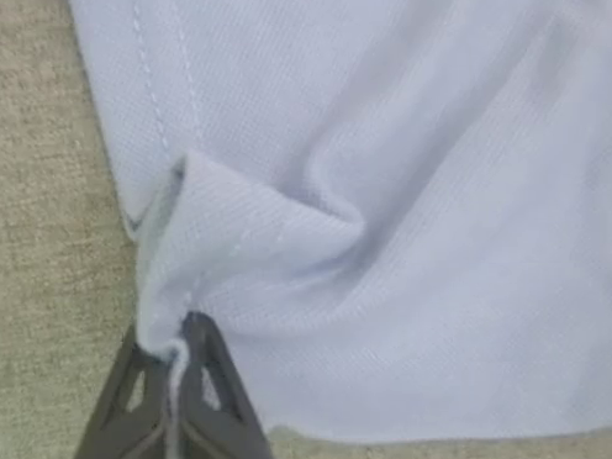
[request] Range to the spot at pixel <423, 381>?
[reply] The spot at pixel <423, 381> sits about 139 mm away.
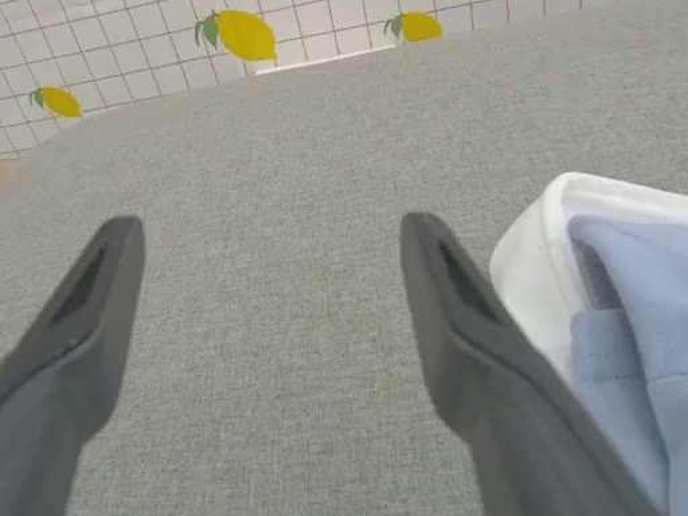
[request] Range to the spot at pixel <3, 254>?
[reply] The spot at pixel <3, 254> sits about 365 mm away.
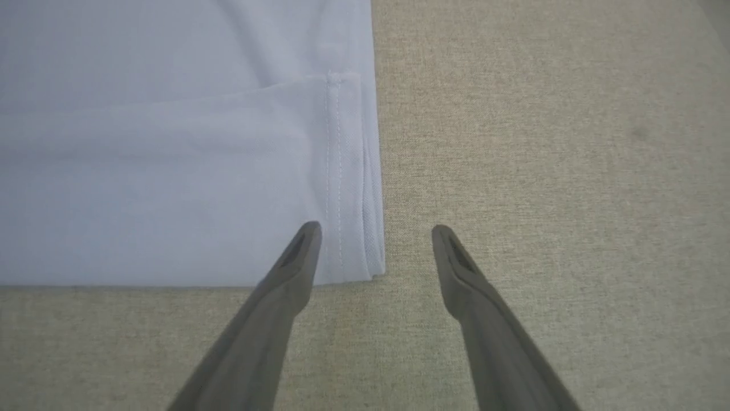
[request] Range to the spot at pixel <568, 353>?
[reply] The spot at pixel <568, 353> sits about 134 mm away.
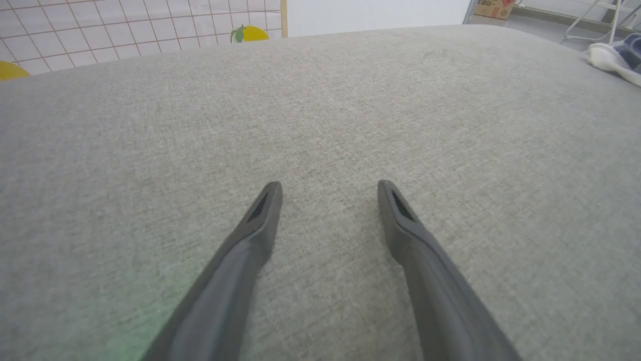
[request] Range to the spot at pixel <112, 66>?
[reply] The spot at pixel <112, 66> sits about 188 mm away.
